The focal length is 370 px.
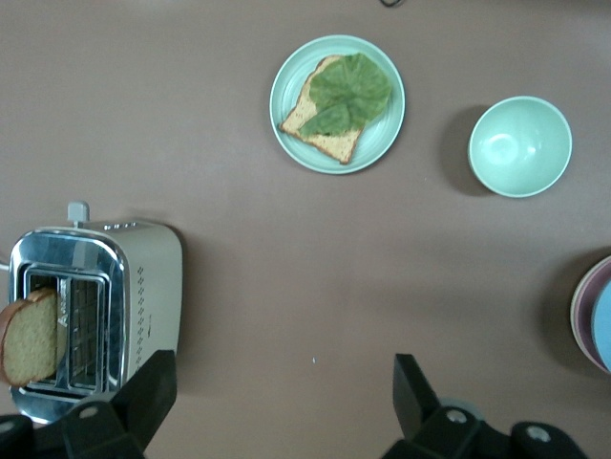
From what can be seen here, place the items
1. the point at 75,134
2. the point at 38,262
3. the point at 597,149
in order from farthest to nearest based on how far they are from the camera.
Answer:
1. the point at 75,134
2. the point at 597,149
3. the point at 38,262

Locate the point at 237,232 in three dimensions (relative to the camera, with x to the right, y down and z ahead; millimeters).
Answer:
(-115, -1, 598)

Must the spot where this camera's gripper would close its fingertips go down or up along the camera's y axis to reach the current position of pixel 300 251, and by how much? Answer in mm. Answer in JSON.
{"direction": "up", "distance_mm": 35}

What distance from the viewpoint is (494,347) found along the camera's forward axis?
1.906 feet

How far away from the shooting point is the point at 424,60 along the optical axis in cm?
54.9

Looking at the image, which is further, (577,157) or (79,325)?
(577,157)

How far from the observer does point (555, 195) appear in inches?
21.74

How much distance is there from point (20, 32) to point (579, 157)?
2.926 ft

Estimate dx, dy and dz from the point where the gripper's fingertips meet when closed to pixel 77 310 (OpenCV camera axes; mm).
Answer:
(-281, 34, 299)

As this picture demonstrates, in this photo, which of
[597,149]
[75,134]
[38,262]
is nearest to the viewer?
[38,262]

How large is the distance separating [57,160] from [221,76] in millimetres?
309

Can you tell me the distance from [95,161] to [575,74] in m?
0.749

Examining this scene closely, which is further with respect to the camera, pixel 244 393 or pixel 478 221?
pixel 244 393

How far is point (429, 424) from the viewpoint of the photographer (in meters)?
0.102

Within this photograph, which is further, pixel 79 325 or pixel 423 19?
pixel 423 19

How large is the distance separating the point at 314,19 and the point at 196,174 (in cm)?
29.9

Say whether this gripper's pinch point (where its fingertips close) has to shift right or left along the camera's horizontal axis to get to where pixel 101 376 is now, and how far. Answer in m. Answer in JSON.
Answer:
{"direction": "left", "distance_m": 0.247}

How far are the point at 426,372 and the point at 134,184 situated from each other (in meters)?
0.564

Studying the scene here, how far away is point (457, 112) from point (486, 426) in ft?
1.752

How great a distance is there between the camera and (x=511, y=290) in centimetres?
57.1

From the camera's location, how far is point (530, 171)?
1.748 ft

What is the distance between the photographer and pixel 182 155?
1.942 ft

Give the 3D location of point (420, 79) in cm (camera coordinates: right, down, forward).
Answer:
(16.8, -23.0, 55.2)

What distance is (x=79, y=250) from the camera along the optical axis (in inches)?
17.31

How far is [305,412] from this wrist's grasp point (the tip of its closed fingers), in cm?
51.1

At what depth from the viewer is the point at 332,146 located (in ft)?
1.804

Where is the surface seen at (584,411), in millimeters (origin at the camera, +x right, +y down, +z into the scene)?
(435, 280, 578)
